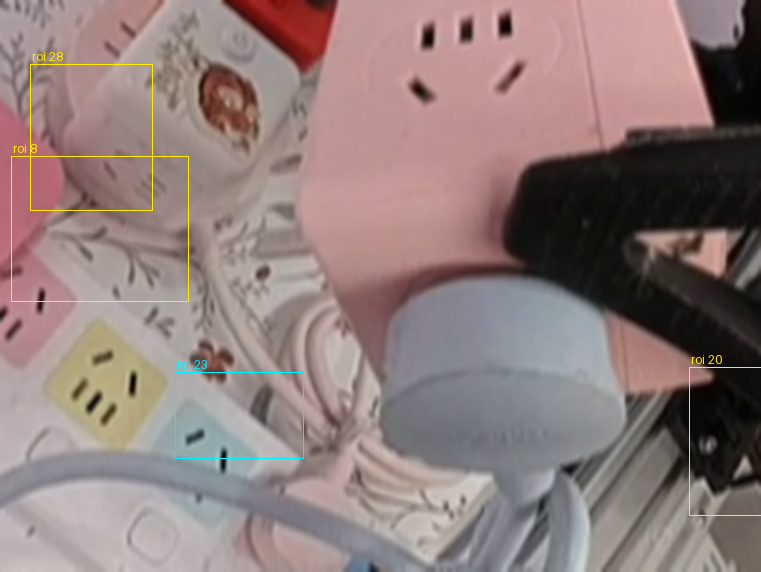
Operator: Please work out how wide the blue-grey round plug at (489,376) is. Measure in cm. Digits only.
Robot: 3.2
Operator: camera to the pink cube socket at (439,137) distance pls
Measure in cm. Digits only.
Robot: 11.9
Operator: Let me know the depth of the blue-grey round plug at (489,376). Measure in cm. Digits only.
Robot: 10.9
